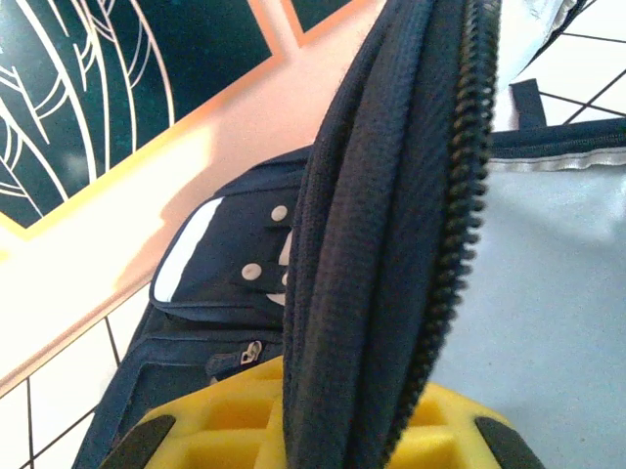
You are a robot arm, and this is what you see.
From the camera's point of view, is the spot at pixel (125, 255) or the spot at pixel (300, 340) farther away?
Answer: The spot at pixel (125, 255).
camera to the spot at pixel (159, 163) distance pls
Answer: 40.9 cm.
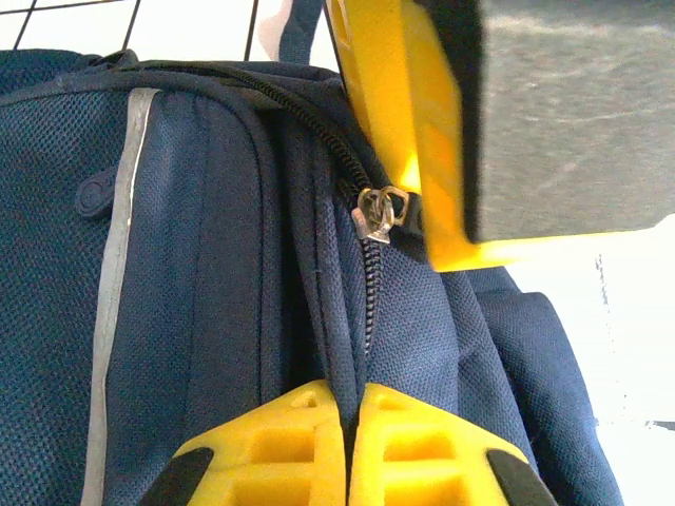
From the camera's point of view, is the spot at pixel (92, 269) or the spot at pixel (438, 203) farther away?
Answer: The spot at pixel (92, 269).
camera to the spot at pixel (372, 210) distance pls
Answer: 9.4 cm.
